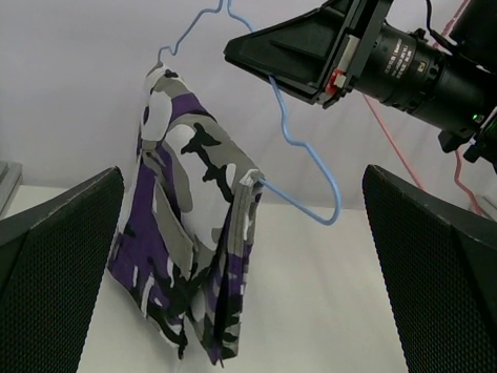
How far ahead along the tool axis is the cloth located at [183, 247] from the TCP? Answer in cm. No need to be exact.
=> approximately 9 cm
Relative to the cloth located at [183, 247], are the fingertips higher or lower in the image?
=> higher
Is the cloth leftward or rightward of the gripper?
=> left
